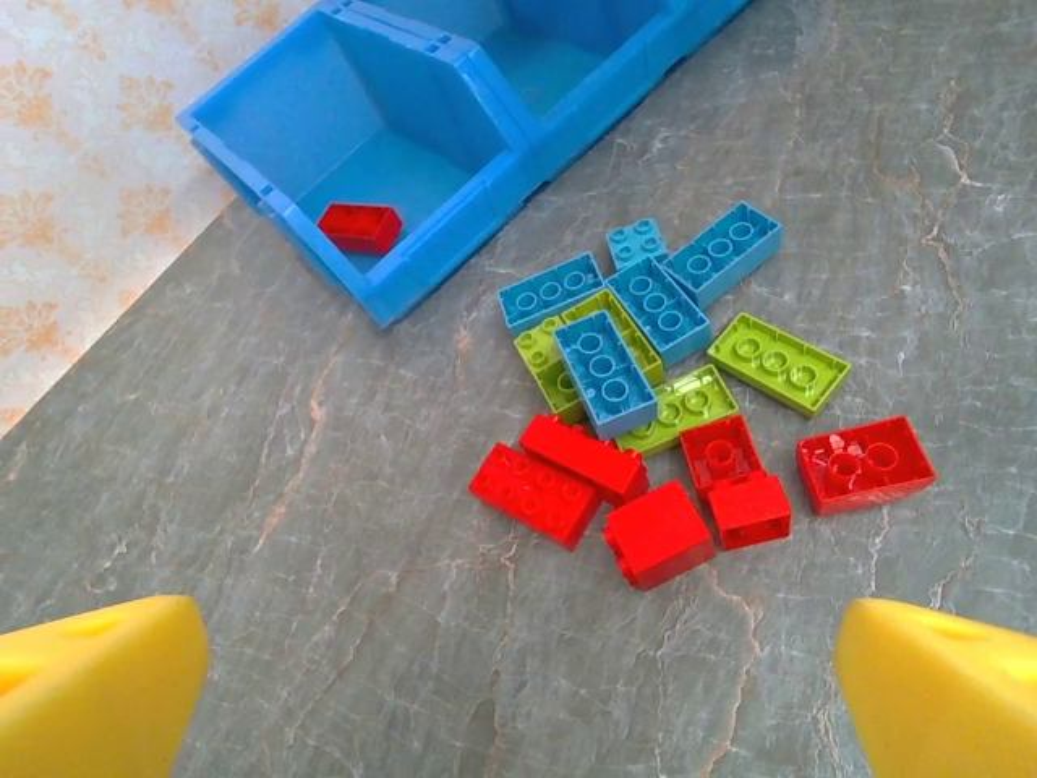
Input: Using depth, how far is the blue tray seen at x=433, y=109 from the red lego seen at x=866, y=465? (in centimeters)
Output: Somewhere around 37.2 centimetres.
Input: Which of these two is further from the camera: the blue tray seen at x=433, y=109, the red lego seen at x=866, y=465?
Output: That's the blue tray.
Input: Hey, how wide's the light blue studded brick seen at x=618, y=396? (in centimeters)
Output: 3.2 centimetres or so.
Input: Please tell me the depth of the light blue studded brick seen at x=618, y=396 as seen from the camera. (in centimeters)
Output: The light blue studded brick seen at x=618, y=396 sits about 32.3 centimetres away.
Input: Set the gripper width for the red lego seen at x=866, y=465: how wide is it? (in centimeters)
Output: Probably around 3.5 centimetres.
